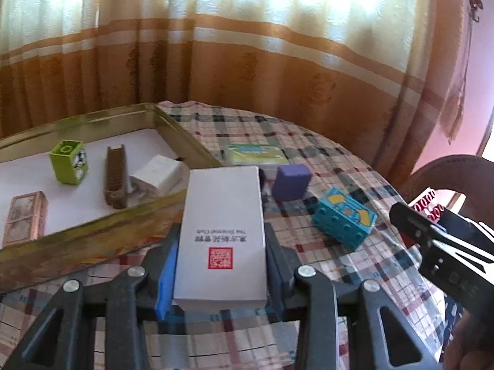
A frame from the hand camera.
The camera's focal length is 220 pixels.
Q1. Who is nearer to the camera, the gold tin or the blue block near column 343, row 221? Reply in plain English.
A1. The gold tin sits closer.

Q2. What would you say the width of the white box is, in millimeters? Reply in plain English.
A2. Roughly 40 millimetres.

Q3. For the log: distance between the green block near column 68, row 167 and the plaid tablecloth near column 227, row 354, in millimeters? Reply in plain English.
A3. ~228 millimetres

